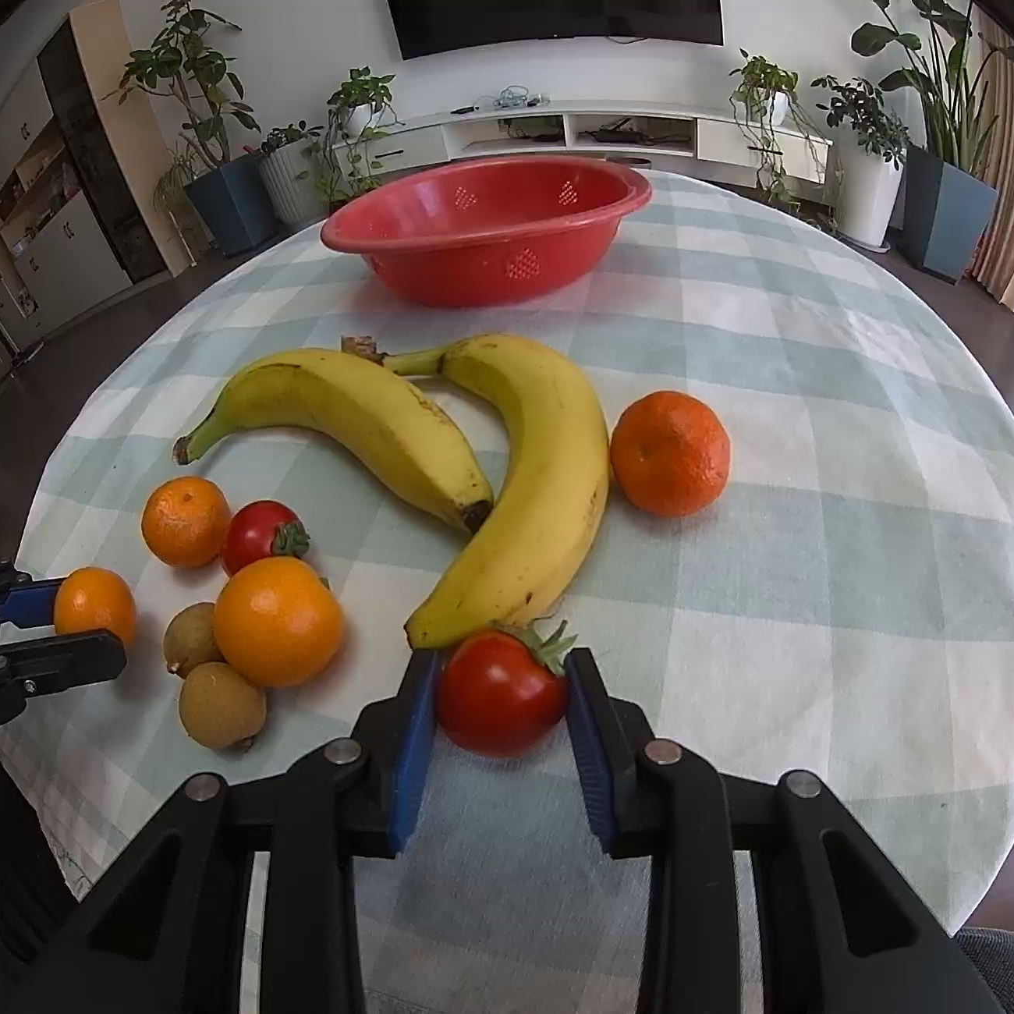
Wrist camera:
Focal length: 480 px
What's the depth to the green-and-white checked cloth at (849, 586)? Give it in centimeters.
about 12.3 cm
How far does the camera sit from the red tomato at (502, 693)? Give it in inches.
about 4.0 in
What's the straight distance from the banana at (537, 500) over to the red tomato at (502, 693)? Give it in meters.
about 0.053 m
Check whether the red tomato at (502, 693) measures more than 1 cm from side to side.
yes
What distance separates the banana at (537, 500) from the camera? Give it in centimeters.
about 12.8 cm
